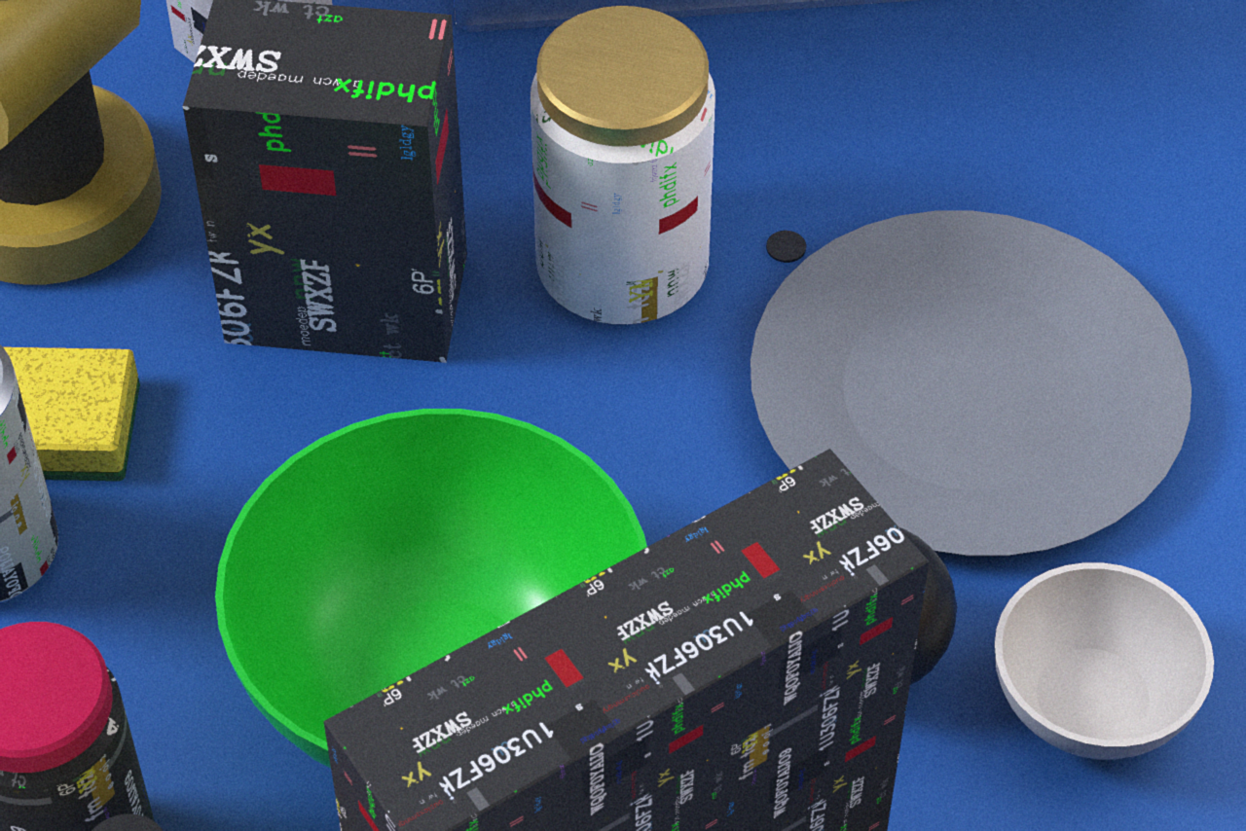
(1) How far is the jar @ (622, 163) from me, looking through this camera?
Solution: 4.0 feet
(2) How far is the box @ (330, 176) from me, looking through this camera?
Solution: 4.0 feet
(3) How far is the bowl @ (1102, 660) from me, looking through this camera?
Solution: 3.9 feet
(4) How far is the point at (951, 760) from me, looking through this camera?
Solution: 3.9 feet
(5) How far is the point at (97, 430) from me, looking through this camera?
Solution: 4.1 feet
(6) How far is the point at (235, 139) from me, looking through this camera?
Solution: 3.9 feet
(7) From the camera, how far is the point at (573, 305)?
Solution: 4.3 feet
